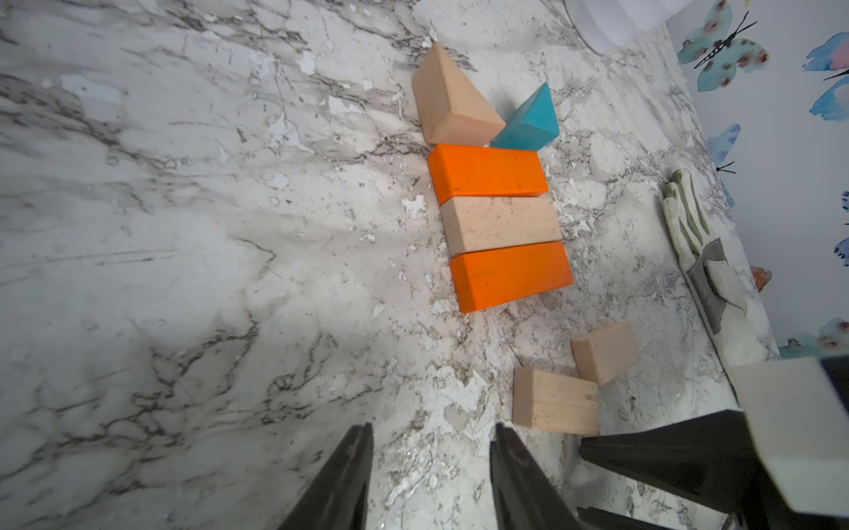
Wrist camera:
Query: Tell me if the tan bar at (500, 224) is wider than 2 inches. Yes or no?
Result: no
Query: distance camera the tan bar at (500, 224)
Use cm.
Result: Looks like 17.5 centimeters.
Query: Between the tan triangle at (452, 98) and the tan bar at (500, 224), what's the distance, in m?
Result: Roughly 0.069 meters in a straight line.
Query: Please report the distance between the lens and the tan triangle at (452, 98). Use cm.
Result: It's 15.6 centimeters away.
